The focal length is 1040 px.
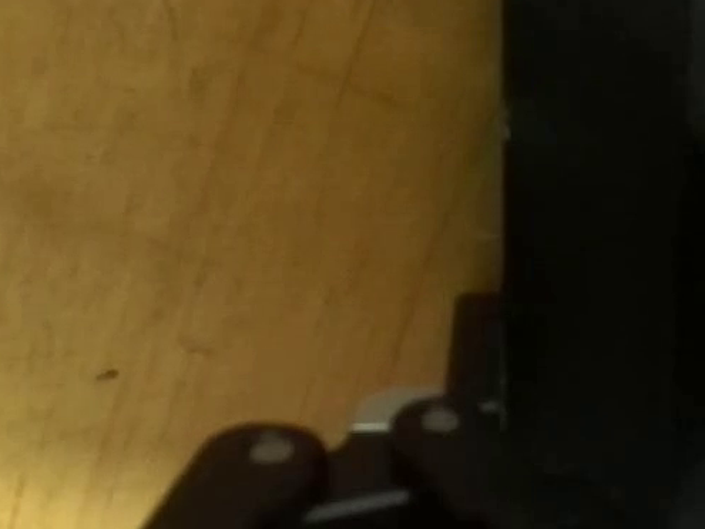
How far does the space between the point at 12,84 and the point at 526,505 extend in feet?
0.36

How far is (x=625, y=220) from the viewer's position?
0.449 feet

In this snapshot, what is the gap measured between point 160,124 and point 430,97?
0.139 feet

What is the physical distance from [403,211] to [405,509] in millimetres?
60

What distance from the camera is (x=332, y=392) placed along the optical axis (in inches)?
6.93

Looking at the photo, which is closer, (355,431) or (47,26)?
(355,431)

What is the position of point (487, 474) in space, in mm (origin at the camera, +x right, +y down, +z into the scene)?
(14, 22, 109)

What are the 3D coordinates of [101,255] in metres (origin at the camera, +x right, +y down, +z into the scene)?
(-0.039, -0.002, 0.176)

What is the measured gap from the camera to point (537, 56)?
0.439 feet

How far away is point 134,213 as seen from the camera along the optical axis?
0.17m

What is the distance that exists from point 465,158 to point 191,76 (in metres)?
0.04

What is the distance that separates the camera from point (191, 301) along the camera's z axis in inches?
6.90

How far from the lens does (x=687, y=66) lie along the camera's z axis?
13.0cm

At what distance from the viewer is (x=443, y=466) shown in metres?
0.11

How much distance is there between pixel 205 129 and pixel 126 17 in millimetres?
20

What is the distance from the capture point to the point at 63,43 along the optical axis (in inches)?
6.57

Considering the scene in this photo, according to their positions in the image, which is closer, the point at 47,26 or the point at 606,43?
the point at 606,43

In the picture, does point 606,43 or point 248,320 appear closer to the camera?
point 606,43

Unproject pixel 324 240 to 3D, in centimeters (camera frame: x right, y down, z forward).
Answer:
(-0.4, -0.4, 16.9)

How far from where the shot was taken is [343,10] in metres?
0.16

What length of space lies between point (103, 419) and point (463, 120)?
0.08 meters
